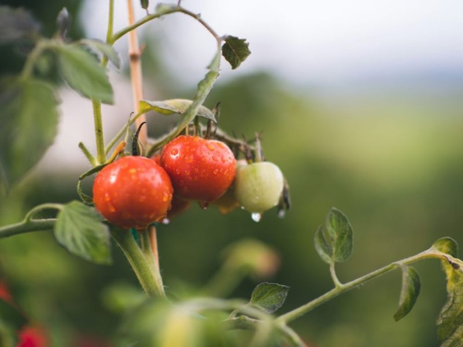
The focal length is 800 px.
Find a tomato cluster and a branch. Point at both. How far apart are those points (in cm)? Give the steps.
Tomato cluster: pixel (183, 182), depth ≈ 43.2 cm
Branch: pixel (362, 281), depth ≈ 39.1 cm
Difference across the image ≈ 10.2 cm
Depth difference = 43.2 - 39.1 = 4.1 cm
Distance = √(difference across the image² + depth difference²) = √(10.2² + 4.1²) = 11.0 cm
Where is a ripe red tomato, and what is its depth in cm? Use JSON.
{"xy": [132, 192], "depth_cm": 40.1}
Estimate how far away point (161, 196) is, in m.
0.409
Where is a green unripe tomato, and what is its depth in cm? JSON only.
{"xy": [258, 186], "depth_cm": 46.4}
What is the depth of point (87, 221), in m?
0.365
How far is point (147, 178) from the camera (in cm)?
40.5
